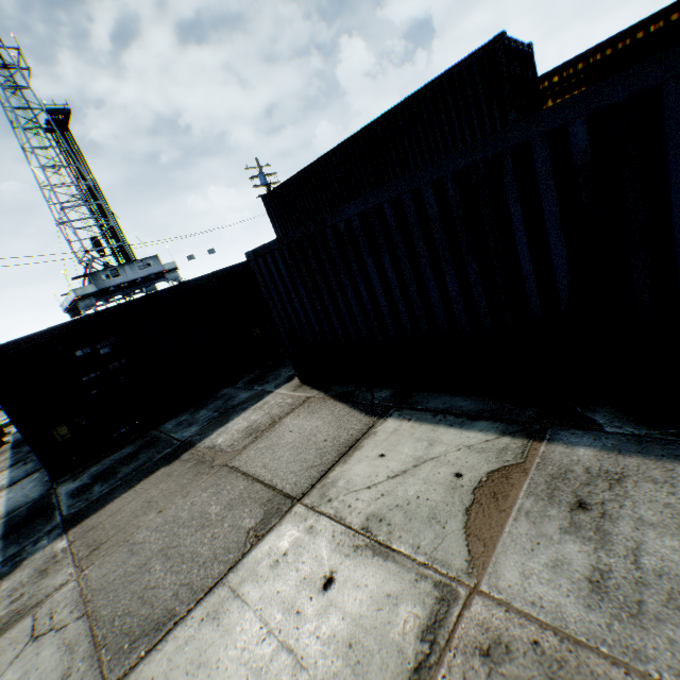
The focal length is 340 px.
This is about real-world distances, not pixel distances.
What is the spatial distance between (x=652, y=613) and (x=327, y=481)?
2.90 metres

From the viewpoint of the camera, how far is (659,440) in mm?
3031

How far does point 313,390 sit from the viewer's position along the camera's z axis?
6926 mm

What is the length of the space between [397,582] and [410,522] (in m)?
0.57

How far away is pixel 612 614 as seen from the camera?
2.04 metres

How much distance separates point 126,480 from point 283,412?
298 cm

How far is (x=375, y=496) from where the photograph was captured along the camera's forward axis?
11.8 ft

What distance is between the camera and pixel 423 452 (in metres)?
4.00

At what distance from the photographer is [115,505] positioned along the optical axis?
5.40 metres

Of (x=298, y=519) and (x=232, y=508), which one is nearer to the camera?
(x=298, y=519)

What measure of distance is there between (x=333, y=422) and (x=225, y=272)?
6.60 metres

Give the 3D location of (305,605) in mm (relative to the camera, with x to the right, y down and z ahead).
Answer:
(-281, 2155, 2764)

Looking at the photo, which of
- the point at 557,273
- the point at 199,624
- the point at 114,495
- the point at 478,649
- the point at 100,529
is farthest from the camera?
the point at 114,495

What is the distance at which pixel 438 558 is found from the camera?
2738mm

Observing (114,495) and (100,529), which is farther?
(114,495)

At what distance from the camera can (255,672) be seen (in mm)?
2432

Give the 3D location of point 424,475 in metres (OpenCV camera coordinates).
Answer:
(0.90, 1.45, 3.64)

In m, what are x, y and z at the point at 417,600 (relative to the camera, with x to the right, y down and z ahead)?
(0.57, 1.91, 2.49)

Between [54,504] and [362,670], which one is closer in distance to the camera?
[362,670]

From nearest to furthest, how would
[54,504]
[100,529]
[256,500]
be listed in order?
1. [256,500]
2. [100,529]
3. [54,504]

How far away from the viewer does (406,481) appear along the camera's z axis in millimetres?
3646

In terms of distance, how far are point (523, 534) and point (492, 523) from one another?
0.80 ft

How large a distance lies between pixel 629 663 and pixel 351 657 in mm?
1611
